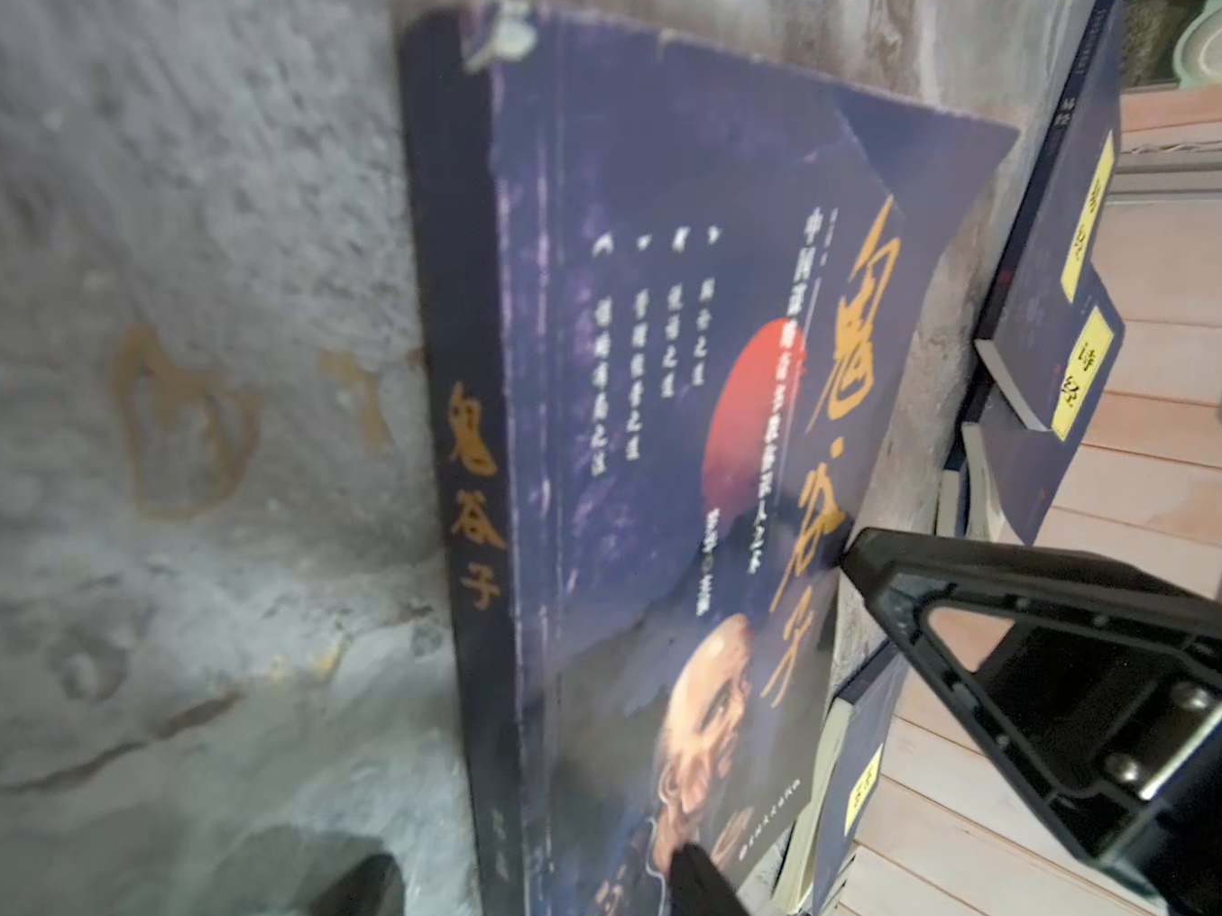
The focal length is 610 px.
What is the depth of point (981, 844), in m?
0.624
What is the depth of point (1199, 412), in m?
0.571
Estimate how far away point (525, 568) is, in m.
0.077
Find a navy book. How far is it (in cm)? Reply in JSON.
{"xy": [675, 256], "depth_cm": 7.7}
